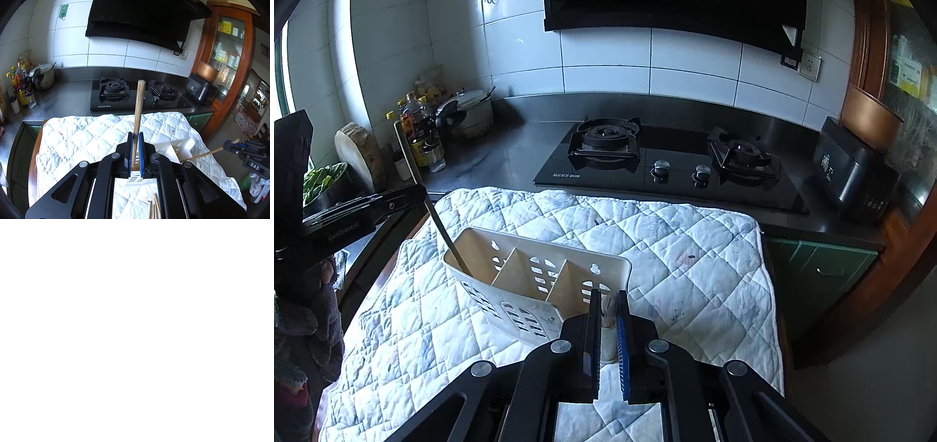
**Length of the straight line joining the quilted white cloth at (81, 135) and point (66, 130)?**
Best guess: 7.3 cm.

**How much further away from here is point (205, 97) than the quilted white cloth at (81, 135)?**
By about 43.5 cm.

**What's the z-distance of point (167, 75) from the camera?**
Roughly 105.2 cm from the viewpoint.

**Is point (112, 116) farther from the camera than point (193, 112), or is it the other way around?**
point (193, 112)

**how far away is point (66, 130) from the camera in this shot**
About 34.7 cm.

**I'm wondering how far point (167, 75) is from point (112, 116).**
Best guess: 84.3 cm.

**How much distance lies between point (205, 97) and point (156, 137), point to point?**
Looks like 69.0 cm.

